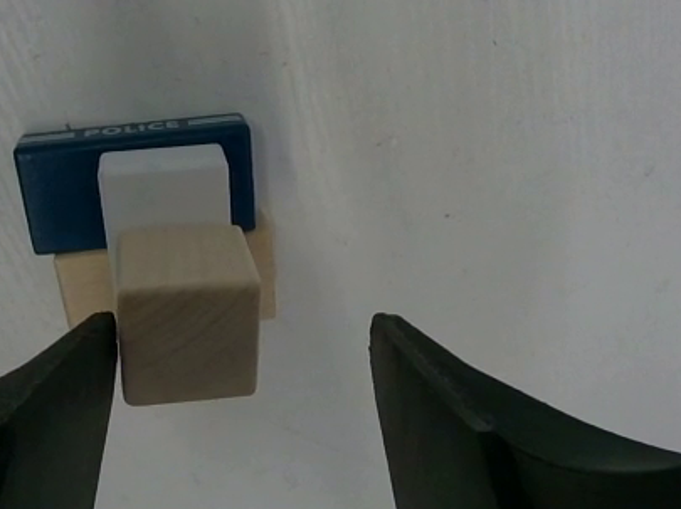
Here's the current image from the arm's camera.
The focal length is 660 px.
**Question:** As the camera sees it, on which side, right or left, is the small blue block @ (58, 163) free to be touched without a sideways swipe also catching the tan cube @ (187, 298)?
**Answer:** left

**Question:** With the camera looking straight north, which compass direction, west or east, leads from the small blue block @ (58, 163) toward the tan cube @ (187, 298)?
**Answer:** east

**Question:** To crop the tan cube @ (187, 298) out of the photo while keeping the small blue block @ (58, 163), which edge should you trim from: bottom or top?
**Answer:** bottom

